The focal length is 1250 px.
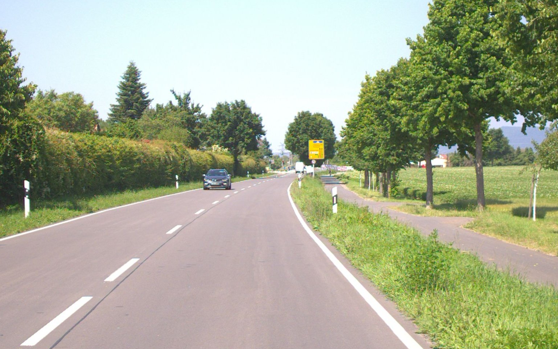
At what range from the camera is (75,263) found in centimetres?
1953

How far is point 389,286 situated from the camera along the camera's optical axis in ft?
51.4

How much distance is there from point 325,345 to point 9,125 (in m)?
29.0

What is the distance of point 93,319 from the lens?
12.7 meters

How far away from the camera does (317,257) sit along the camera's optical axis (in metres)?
21.1

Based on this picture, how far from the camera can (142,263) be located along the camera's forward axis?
19746 mm

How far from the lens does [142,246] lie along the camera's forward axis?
23602mm

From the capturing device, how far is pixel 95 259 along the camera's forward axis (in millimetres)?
20407

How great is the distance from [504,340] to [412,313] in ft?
9.96

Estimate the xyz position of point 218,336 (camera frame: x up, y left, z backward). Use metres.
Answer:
(-1.46, 0.55, -11.32)

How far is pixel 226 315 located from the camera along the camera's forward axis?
13.0 meters

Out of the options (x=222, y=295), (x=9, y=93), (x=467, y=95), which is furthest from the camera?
(x=467, y=95)

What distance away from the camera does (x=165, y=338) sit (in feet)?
37.1

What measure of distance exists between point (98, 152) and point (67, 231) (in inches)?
1010

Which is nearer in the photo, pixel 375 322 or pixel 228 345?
pixel 228 345

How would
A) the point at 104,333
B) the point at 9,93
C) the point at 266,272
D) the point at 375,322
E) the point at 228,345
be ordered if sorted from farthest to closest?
the point at 9,93 → the point at 266,272 → the point at 375,322 → the point at 104,333 → the point at 228,345

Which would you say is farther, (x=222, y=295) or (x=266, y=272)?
(x=266, y=272)

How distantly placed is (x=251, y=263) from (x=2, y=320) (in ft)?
25.5

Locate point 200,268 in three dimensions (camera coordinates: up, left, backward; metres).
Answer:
(-1.42, 1.20, -19.01)

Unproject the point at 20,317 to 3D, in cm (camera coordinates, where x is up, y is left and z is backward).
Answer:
(-145, 264, -1268)

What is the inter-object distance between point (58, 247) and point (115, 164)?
36513mm

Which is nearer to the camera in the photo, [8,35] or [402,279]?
[402,279]

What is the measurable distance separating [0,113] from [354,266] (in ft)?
71.0
